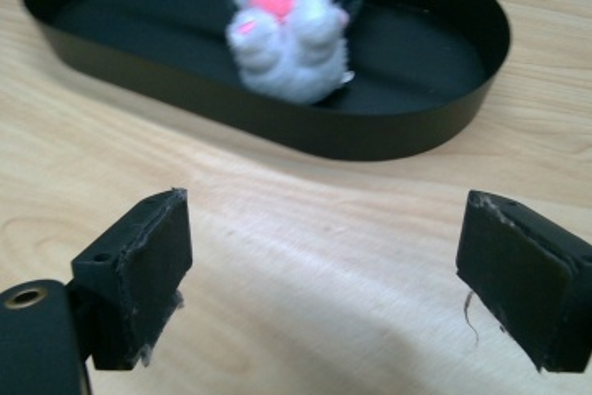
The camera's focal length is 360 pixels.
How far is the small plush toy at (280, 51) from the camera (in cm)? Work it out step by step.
Actual span ≈ 5.1 cm
Opposite edges: (232, 51), (346, 51)
Span in pixels = 346 - 232 = 114 px
Distance from the camera = focal length × actual span / span in pixels = 360 × 5.1 / 114 = 16.1 cm
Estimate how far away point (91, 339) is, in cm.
6.2
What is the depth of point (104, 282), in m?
0.061
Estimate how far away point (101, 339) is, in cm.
6.4
